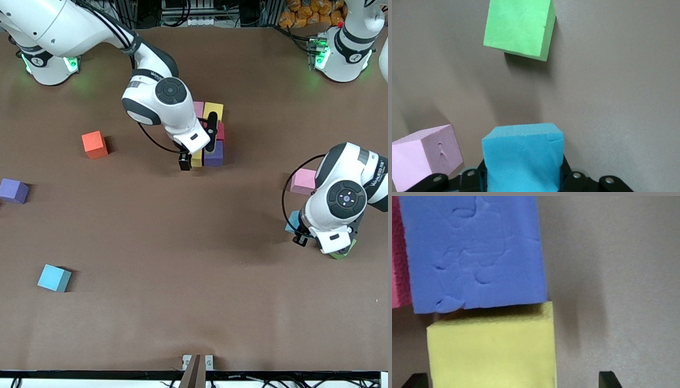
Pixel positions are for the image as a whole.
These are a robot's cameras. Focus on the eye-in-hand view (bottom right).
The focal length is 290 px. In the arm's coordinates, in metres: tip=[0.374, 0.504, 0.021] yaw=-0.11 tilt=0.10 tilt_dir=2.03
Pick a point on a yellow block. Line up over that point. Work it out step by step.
Yellow block: pixel (494, 378)
Going straight down, the gripper lands at: (514, 375)
Gap right in the picture ≈ -0.006 m
Gap up in the picture ≈ 0.010 m
Picture right, in the arm's axes = (cos(yaw), sin(yaw)) = (cos(-0.11), sin(-0.11)) = (0.994, -0.110)
Picture up, in the arm's axes = (-sin(yaw), cos(yaw)) = (0.110, 0.994)
Move = gap right × picture right + gap up × picture up = -0.006 × (0.994, -0.110) + 0.010 × (0.110, 0.994) = (-0.005, 0.011) m
Goal = tip + move = (0.374, 0.504) + (-0.005, 0.011) = (0.369, 0.515) m
Distance to move = √((-0.005)² + 0.011²) = 0.012 m
Lined up before moving (within 0.02 m)? 0.012 < 0.02, so yes
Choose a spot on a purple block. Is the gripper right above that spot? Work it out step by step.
Purple block: pixel (472, 243)
Going straight down, the gripper lands at: (514, 375)
Gap right in the picture ≈ -0.015 m
Gap up in the picture ≈ 0.073 m
Picture right, in the arm's axes = (cos(yaw), sin(yaw)) = (cos(-0.11), sin(-0.11)) = (0.994, -0.110)
Picture up, in the arm's axes = (-sin(yaw), cos(yaw)) = (0.110, 0.994)
Move = gap right × picture right + gap up × picture up = -0.015 × (0.994, -0.110) + 0.073 × (0.110, 0.994) = (-0.007, 0.074) m
Goal = tip + move = (0.374, 0.504) + (-0.007, 0.074) = (0.367, 0.578) m
Distance to move = √((-0.007)² + 0.074²) = 0.074 m
Lined up (within 0.02 m)? 0.074 ≥ 0.02, so no
